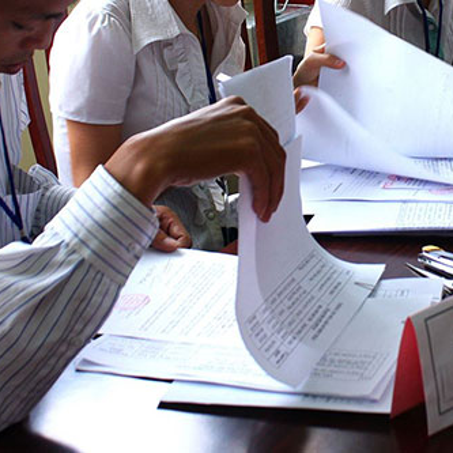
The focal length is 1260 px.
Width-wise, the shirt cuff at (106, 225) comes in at 0.11 m.
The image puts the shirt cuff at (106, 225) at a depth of 1.44 m.
